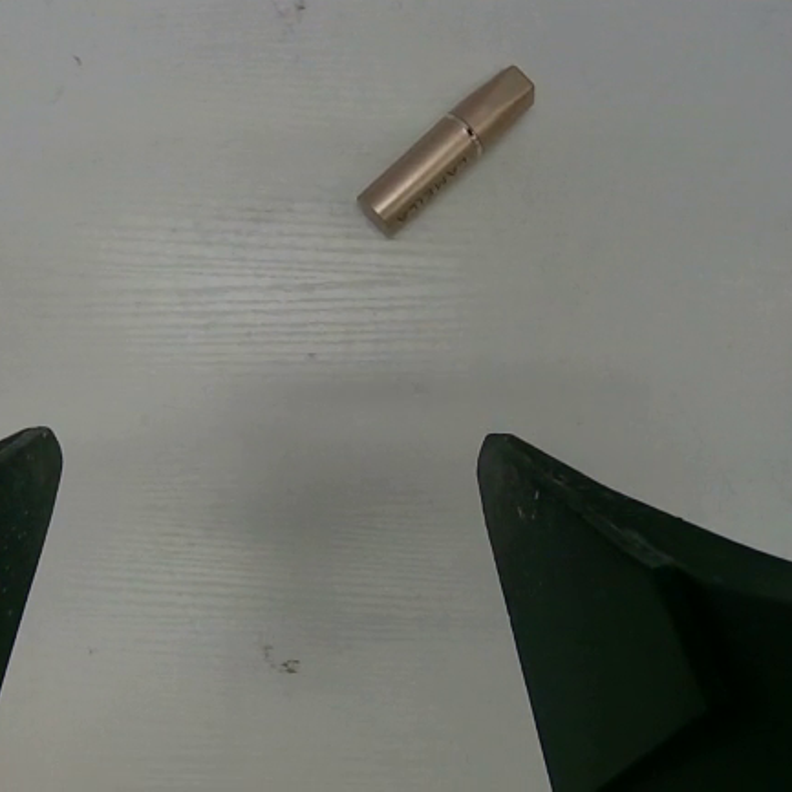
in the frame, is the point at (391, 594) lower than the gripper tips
Yes
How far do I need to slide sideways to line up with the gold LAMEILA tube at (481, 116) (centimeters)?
Right 7.7 centimetres
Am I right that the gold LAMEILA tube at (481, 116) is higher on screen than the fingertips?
Yes
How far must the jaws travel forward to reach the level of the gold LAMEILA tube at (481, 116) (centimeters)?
About 16.7 centimetres
